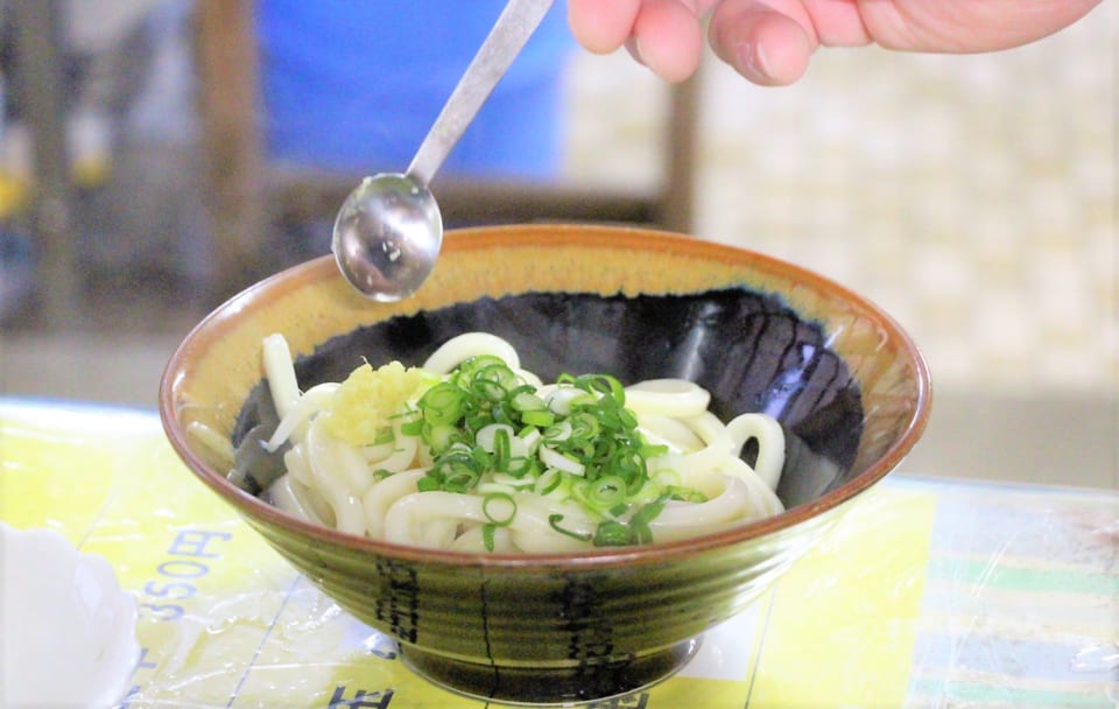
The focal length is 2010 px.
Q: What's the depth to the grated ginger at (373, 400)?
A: about 49.1 centimeters
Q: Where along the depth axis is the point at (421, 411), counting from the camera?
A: about 49.2 centimeters
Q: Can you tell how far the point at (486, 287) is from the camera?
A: about 55.1 centimeters
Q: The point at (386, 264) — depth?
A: about 52.5 centimeters
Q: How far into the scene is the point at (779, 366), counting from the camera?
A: about 52.5 centimeters
